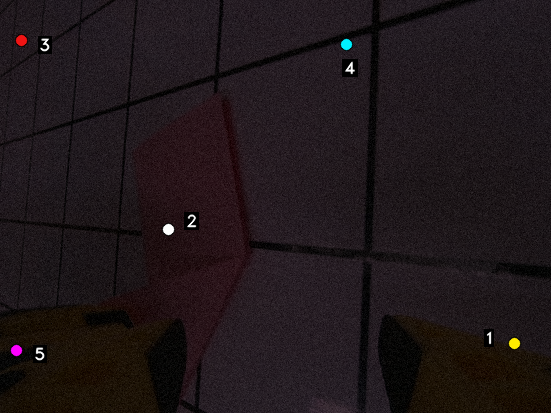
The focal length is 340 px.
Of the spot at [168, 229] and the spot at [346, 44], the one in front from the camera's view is the spot at [346, 44].
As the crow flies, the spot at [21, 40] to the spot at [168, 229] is 16 in.
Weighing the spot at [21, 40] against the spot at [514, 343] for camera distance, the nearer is the spot at [514, 343].
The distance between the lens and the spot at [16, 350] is 5 in.
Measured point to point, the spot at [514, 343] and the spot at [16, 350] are 7 in apart.
